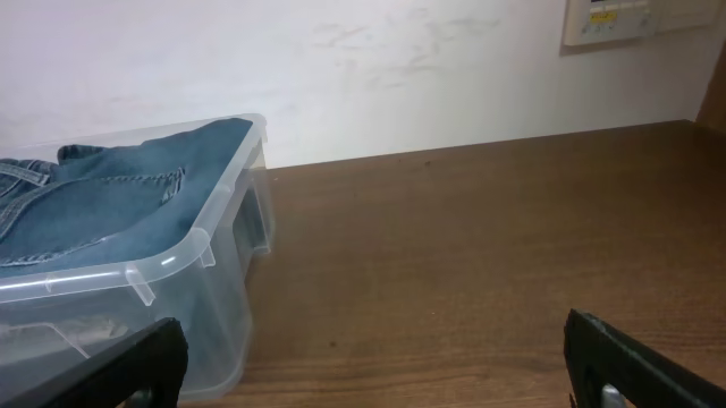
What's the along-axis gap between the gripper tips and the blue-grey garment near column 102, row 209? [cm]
Approx. 22.0 centimetres
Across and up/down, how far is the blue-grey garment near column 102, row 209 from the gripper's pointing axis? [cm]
Left by 23.1 centimetres, down by 6.9 centimetres
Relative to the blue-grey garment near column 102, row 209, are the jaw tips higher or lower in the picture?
Lower
